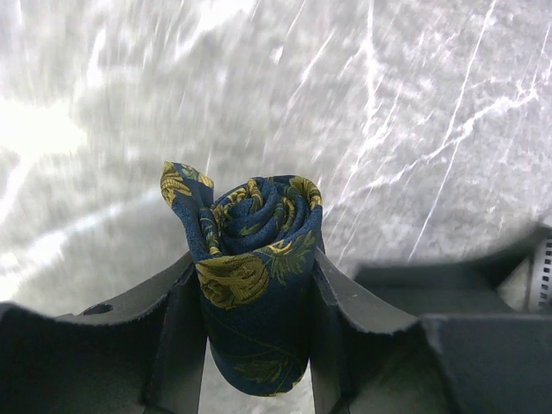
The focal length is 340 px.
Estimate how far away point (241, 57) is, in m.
0.223
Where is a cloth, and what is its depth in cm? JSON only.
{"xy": [254, 239], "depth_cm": 12.6}
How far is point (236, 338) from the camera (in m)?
0.114
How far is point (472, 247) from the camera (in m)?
0.368
